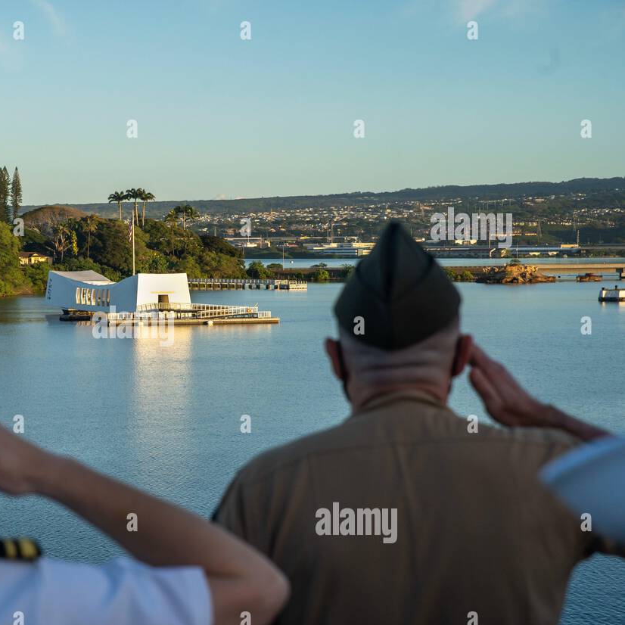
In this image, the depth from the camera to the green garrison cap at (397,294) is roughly 2.02m.
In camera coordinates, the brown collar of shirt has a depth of 2.04m.
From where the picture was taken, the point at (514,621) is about 1.94m away.
